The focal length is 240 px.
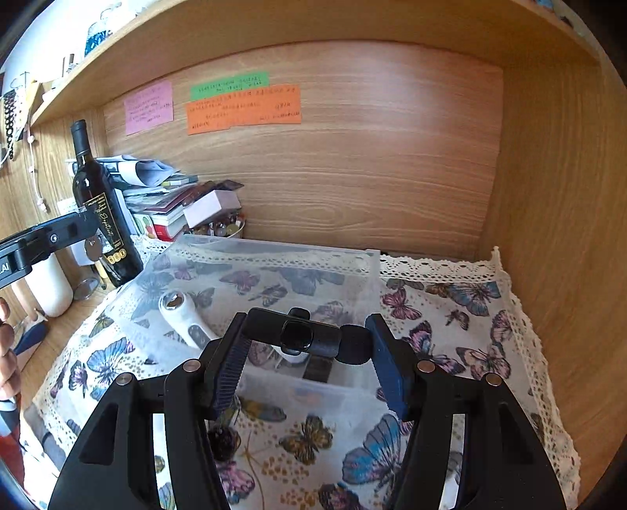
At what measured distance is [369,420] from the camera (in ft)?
0.558

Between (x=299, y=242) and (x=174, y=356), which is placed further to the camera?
(x=299, y=242)

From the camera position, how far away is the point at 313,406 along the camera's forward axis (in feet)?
0.604

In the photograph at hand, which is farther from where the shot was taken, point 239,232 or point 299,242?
point 299,242

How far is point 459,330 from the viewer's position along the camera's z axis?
237 mm

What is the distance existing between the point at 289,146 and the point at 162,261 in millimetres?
279

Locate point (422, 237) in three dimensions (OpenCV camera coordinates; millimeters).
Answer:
(195, -38, 380)

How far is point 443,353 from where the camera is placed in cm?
21.7

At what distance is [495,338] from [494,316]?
0.037m

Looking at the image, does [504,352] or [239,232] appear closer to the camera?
[504,352]

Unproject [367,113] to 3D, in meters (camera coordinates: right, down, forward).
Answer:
(0.085, -0.210, 0.293)

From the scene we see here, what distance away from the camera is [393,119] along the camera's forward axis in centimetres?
29.0

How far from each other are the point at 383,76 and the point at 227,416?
0.438 metres

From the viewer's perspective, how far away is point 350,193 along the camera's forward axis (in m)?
0.369

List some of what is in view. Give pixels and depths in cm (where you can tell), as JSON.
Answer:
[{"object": "black clip", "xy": [298, 334], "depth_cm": 10.0}, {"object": "clear bin", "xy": [274, 250]}]

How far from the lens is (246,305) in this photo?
0.294 metres

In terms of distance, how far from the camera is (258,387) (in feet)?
0.653

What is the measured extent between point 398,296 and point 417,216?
0.150 metres
